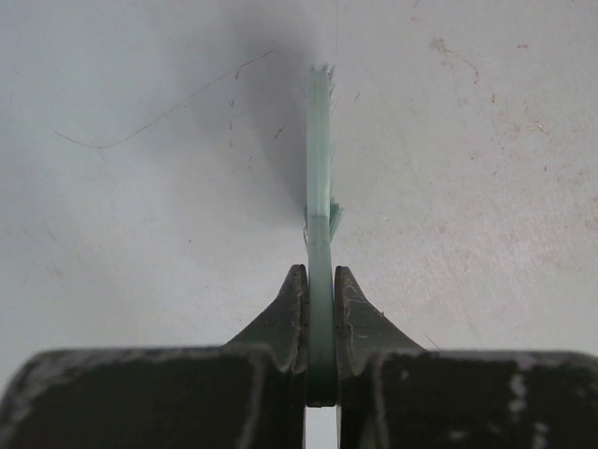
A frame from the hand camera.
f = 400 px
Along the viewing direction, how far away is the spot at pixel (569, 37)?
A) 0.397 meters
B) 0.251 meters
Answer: B
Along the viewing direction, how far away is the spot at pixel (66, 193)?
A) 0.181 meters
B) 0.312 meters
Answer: B
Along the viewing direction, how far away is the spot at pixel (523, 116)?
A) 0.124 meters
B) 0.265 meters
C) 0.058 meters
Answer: B
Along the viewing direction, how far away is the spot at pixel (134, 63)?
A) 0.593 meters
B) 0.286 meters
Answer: B
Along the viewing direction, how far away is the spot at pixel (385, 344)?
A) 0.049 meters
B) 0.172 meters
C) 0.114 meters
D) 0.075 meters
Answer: D
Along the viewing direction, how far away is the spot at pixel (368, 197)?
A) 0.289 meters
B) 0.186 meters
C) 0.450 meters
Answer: A
